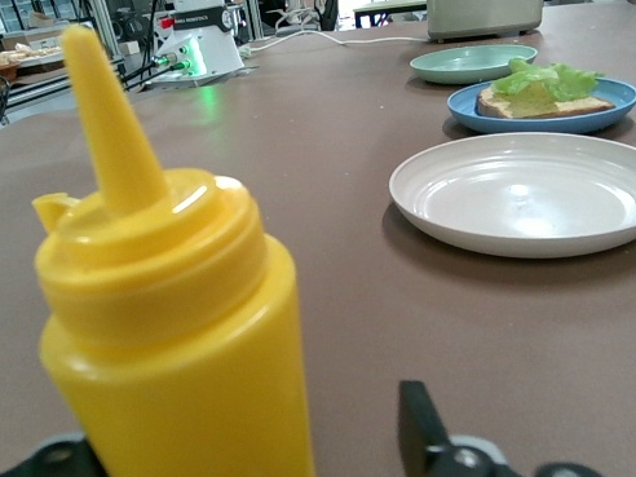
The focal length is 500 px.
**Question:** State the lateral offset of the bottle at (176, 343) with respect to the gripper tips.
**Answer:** Left by 0.013 m.

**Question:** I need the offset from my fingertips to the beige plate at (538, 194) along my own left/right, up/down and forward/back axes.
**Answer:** Right by 0.187 m, up by 0.049 m and forward by 0.230 m.

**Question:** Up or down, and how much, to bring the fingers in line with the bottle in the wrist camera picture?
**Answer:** Up by 0.048 m.

